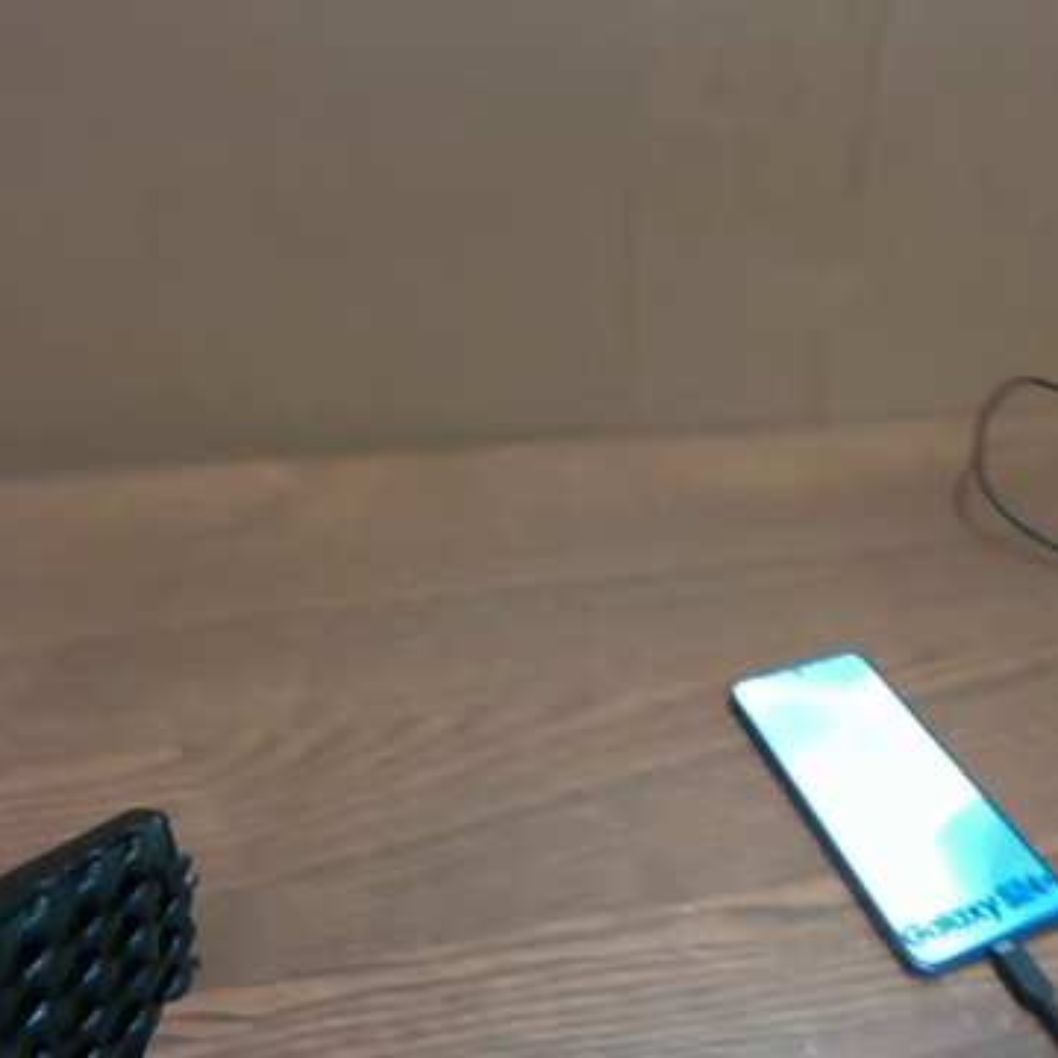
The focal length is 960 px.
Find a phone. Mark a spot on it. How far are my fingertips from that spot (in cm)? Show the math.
Where the fingertips would meet: at (645, 868), depth: about 9.5 cm
Phone: at (956, 886), depth: about 36.9 cm
Forward = object depth - fingertip depth = 36.9 - 9.5 = 27.4 cm
Right of the fingertips: about 11.8 cm
Down from the fingertips: about 10.4 cm
Distance = sqrt(forward^2 + right^2 + down^2) = sqrt(27.4^2 + 11.8^2 + 10.4^2) = 31.6 cm
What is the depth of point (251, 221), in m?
0.55
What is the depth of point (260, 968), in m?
0.34
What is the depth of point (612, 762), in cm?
42.5
